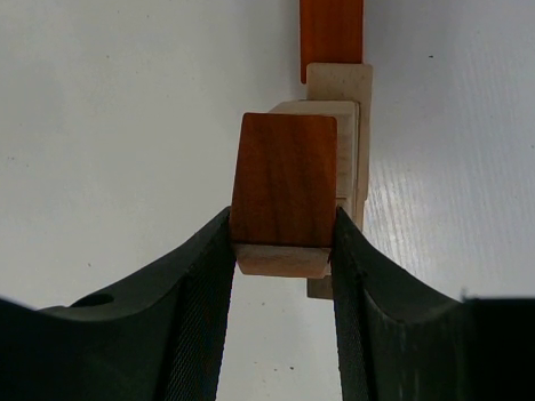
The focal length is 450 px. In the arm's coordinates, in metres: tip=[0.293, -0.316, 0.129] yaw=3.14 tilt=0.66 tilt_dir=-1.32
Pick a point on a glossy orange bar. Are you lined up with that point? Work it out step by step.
Glossy orange bar: at (332, 13)
Where the gripper would land if it went straight down: (282, 215)
Offset right in the picture: about 0.004 m
Offset up in the picture: about 0.071 m
Picture right, in the arm's axes = (cos(yaw), sin(yaw)) = (cos(3.14), sin(3.14)) = (-1.000, 0.002)
Picture up, in the arm's axes = (-sin(yaw), cos(yaw)) = (-0.002, -1.000)
Move = offset right * picture right + offset up * picture up = 0.004 * (-1.000, 0.002) + 0.071 * (-0.002, -1.000) = (-0.004, -0.071) m
Goal = tip + move = (0.293, -0.316) + (-0.004, -0.071) = (0.289, -0.387) m
Distance to move = sqrt((-0.004)^2 + (-0.071)^2) = 0.071 m
Lined up (within 0.02 m)? 0.071 >= 0.02, so no
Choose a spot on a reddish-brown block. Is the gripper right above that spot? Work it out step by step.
Reddish-brown block: at (284, 178)
Where the gripper would land if it went straight down: (282, 215)
Offset right in the picture: about 0.004 m
Offset up in the picture: about 0.017 m
Picture right, in the arm's axes = (cos(yaw), sin(yaw)) = (cos(3.14), sin(3.14)) = (-1.000, 0.002)
Picture up, in the arm's axes = (-sin(yaw), cos(yaw)) = (-0.002, -1.000)
Move = offset right * picture right + offset up * picture up = 0.004 * (-1.000, 0.002) + 0.017 * (-0.002, -1.000) = (-0.004, -0.017) m
Goal = tip + move = (0.293, -0.316) + (-0.004, -0.017) = (0.289, -0.333) m
Distance to move = sqrt((-0.004)^2 + (-0.017)^2) = 0.017 m
Lined up (within 0.02 m)? 0.017 < 0.02, so yes
